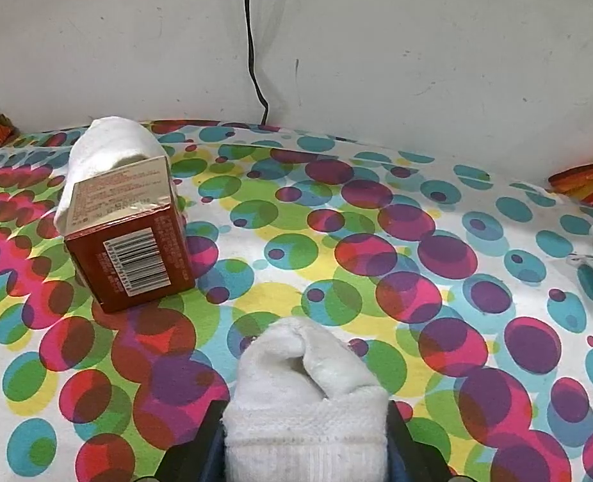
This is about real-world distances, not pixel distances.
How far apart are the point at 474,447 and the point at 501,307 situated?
6.7 centimetres

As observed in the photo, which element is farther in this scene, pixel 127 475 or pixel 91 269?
pixel 91 269

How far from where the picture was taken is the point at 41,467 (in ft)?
0.33

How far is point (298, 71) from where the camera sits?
0.796ft

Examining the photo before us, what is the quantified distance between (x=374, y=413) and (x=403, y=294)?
7.6 centimetres

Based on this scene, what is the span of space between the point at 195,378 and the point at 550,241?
0.19 metres

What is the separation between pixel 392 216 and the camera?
0.649 ft

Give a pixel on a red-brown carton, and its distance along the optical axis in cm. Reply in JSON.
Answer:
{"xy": [130, 237], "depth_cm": 13.5}

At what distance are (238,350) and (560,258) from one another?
17.0 centimetres

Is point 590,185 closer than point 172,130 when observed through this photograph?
Yes

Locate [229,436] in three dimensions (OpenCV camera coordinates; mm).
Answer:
(-17, 48, 88)

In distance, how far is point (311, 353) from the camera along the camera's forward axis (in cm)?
10.4

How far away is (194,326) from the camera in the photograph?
14.8 centimetres

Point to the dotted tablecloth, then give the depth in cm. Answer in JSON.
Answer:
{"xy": [430, 296], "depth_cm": 15.8}

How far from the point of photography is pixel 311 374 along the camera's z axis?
100 millimetres

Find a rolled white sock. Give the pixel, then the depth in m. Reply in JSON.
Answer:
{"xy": [305, 423], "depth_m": 0.087}

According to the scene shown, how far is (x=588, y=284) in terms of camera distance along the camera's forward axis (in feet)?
0.53

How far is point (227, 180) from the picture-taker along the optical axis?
22.4 centimetres

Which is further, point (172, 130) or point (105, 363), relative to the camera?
point (172, 130)

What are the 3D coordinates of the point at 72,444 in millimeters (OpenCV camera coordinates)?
(-80, 68, 108)
